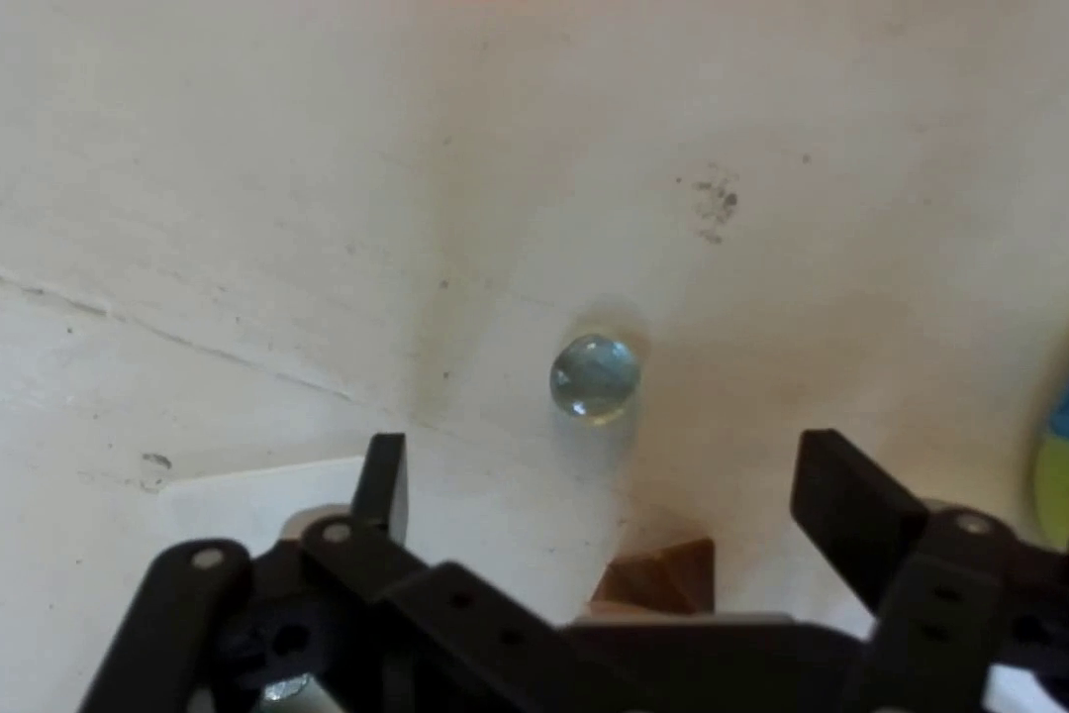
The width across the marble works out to 2.0 centimetres.
